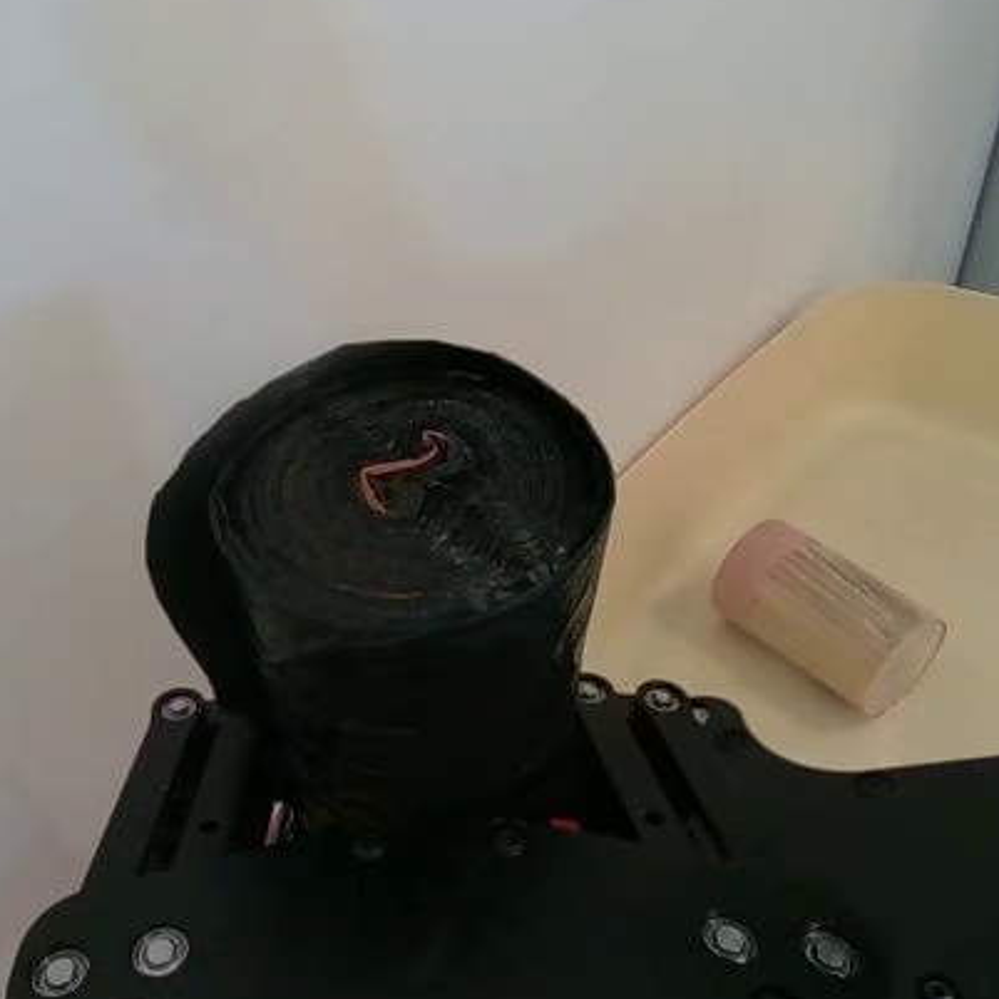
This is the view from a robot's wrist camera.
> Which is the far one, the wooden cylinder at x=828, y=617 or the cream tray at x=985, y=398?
The cream tray, by depth.
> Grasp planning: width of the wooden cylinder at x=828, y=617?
I'd say 1.9 in.
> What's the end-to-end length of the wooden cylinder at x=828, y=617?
Looks like 3.5 in.
